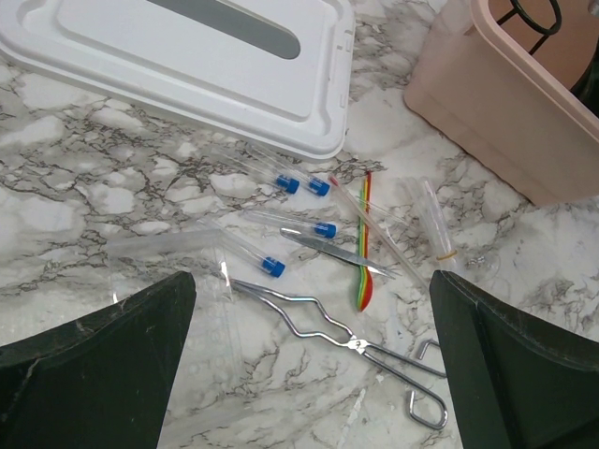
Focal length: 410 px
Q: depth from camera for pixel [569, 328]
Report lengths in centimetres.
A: ~47.1 cm
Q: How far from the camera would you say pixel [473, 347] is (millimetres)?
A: ~104 mm
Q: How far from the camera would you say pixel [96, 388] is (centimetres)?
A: ~8.8 cm
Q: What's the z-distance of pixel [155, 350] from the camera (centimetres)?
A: ~11.8 cm
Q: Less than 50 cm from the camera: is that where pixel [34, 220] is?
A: Yes
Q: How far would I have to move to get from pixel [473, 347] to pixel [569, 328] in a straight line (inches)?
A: ~18.8 in
